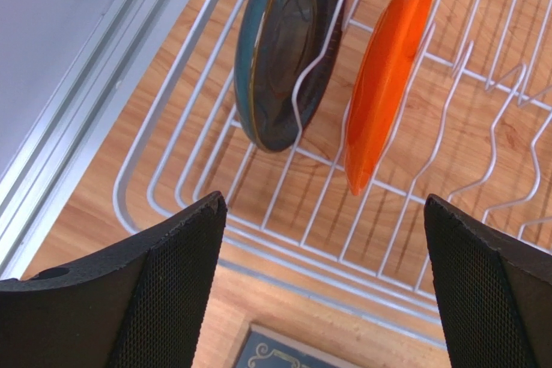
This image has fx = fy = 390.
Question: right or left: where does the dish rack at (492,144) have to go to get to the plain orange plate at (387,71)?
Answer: Left.

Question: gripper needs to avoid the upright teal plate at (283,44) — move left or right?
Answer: Right.

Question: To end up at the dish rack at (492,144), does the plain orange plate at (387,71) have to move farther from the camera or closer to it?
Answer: Farther.

